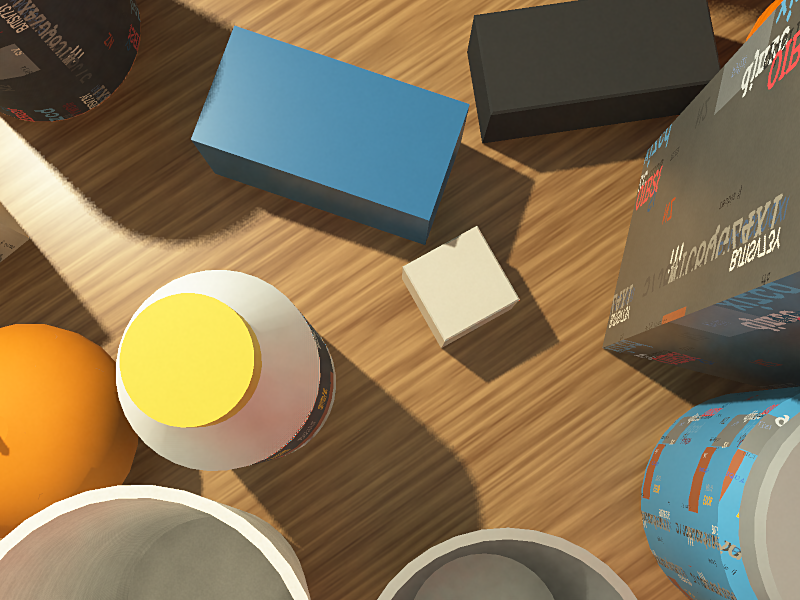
Ranking the bottle at 223,372 and the cube at 459,286 by depth, the farther comes out as the cube.
The distance from the camera to the block at 330,134 is 31.5 centimetres.
The distance from the camera to the box at 588,64 is 32.7 centimetres.
In camera coordinates, the spot at 105,589 has a depth of 31.5 centimetres.
The camera sees the spot at 439,210 at a depth of 35.6 centimetres.
